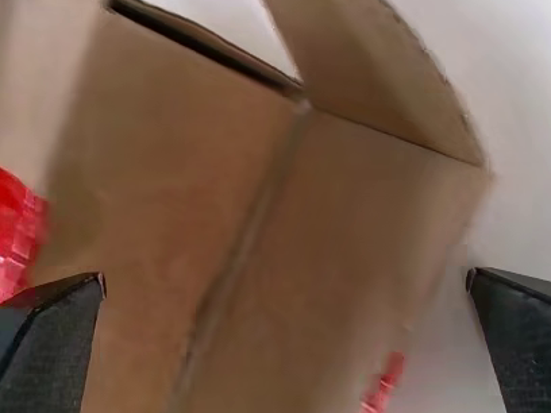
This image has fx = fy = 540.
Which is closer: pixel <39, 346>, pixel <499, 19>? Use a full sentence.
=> Of pixel <39, 346> and pixel <499, 19>, the one in front from the camera's view is pixel <39, 346>.
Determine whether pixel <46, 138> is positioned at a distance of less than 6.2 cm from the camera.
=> no
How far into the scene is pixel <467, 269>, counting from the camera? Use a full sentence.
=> Looking through the camera, pixel <467, 269> is about 10.0 cm away.
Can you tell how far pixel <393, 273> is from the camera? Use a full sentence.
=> Pixel <393, 273> appears at a camera distance of 9.6 cm.
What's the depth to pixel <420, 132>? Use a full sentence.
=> Pixel <420, 132> sits 9.3 cm from the camera.
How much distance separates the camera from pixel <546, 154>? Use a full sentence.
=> From where the picture was taken, pixel <546, 154> is about 9.8 cm away.
